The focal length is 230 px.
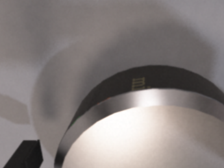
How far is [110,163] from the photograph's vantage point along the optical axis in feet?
0.28

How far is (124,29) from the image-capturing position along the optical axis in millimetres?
102

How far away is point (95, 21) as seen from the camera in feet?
0.33

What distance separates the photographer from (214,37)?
98mm

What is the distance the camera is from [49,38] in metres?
0.11

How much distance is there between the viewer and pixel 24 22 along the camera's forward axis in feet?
0.35
